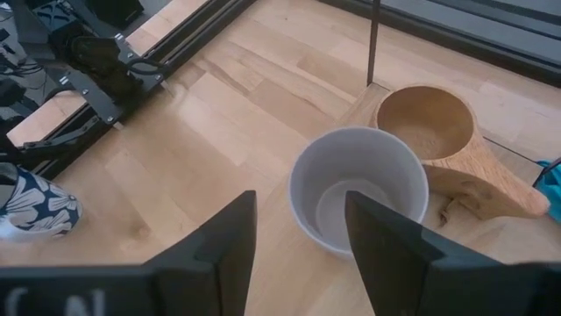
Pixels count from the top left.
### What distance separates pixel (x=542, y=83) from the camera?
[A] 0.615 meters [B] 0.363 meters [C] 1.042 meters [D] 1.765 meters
[B]

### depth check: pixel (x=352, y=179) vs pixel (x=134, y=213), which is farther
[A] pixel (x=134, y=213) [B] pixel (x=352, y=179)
[A]

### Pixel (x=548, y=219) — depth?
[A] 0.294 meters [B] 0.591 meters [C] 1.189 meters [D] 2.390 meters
[A]

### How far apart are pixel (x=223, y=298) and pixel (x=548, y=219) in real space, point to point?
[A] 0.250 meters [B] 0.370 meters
[B]

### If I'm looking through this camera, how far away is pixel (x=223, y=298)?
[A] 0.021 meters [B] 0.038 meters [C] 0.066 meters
[C]

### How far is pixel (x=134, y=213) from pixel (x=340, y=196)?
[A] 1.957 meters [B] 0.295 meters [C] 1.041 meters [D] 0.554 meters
[B]

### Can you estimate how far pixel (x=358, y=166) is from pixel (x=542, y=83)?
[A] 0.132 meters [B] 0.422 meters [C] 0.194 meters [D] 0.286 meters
[D]

